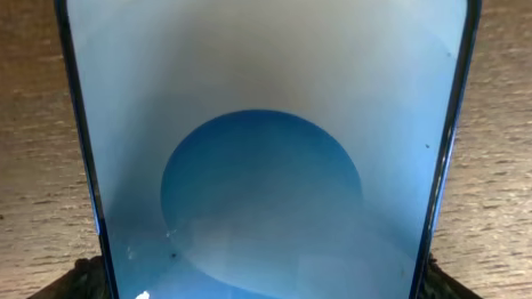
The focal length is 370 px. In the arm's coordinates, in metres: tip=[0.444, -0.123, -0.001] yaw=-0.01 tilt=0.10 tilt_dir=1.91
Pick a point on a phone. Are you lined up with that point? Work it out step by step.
Phone: at (267, 63)
Going straight down, the gripper lands at: (266, 280)
Gap right in the picture ≈ 0.000 m
Gap up in the picture ≈ 0.055 m
Picture right, in the arm's axes = (cos(yaw), sin(yaw)) = (cos(-0.01), sin(-0.01)) = (1.000, -0.010)
Picture up, in the arm's axes = (-sin(yaw), cos(yaw)) = (0.010, 1.000)
Move = gap right · picture right + gap up · picture up = 0.000 · (1.000, -0.010) + 0.055 · (0.010, 1.000) = (0.001, 0.055) m
Target = tip + move = (0.444, -0.123) + (0.001, 0.055) = (0.445, -0.068) m
Length of the move = √(0.001² + 0.055²) = 0.055 m
Lined up (within 0.02 m)? 0.055 ≥ 0.02, so no
